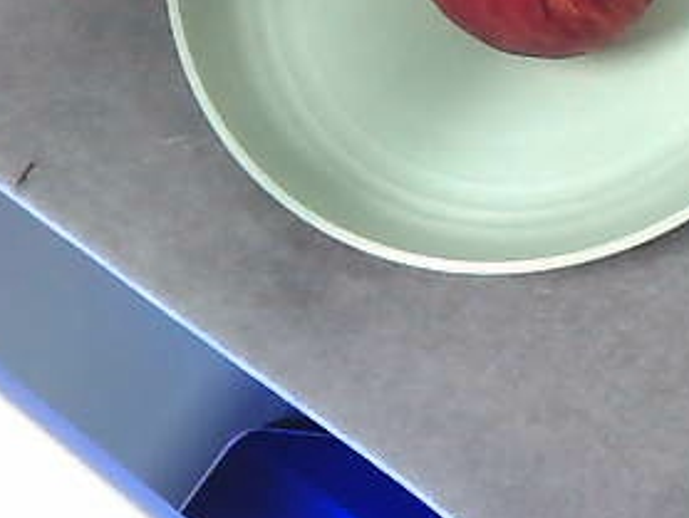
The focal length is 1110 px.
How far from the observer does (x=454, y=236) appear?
12.21 inches

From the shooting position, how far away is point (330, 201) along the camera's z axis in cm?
32.2

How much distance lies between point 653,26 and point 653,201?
5.5 centimetres

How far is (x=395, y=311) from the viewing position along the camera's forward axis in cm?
32.7

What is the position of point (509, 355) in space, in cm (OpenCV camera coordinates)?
(4.6, 2.7, 31.2)

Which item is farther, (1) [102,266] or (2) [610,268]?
(1) [102,266]

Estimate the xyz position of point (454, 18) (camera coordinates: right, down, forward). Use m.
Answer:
(0.028, -0.061, 0.289)

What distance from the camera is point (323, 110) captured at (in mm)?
337

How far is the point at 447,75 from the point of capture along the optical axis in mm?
332

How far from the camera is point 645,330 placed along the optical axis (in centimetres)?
30.0

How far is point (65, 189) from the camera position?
1.215 feet

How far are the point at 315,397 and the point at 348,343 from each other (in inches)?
0.73

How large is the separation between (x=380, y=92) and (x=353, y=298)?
61mm

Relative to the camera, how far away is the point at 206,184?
35.6 cm

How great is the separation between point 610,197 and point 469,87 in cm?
5.5

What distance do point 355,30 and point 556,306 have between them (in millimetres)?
103

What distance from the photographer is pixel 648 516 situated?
0.945ft

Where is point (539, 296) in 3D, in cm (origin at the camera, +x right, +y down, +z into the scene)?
(5.5, 1.0, 31.3)

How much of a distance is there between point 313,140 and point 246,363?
0.225 feet
